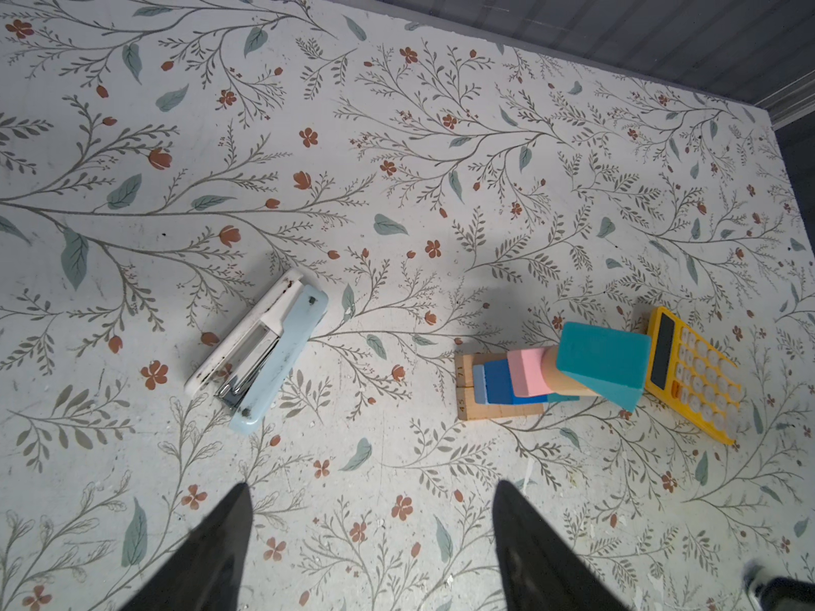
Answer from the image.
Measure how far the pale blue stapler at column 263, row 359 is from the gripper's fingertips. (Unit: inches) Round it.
6 inches.
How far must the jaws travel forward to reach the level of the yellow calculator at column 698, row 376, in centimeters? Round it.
22 centimeters.
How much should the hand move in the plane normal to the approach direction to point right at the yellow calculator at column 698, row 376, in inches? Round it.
Right: 14 inches, down: 5 inches.
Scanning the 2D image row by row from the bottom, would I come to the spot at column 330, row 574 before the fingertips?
Yes.
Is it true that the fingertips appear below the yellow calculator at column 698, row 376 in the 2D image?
Yes.
